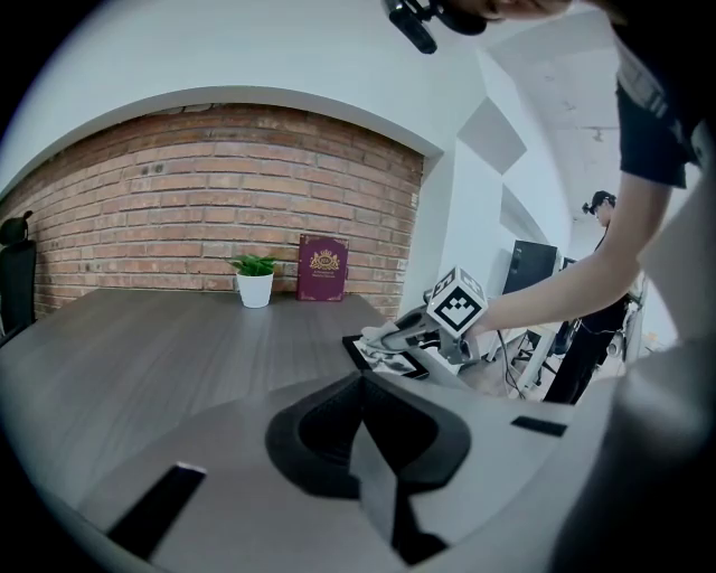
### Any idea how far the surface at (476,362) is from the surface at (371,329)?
0.22 metres

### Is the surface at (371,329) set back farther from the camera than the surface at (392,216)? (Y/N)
N

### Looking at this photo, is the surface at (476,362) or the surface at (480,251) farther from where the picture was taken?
the surface at (480,251)

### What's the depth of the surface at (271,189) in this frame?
0.50 metres

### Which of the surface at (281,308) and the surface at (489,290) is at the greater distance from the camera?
the surface at (489,290)

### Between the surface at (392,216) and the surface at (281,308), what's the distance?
0.57 metres

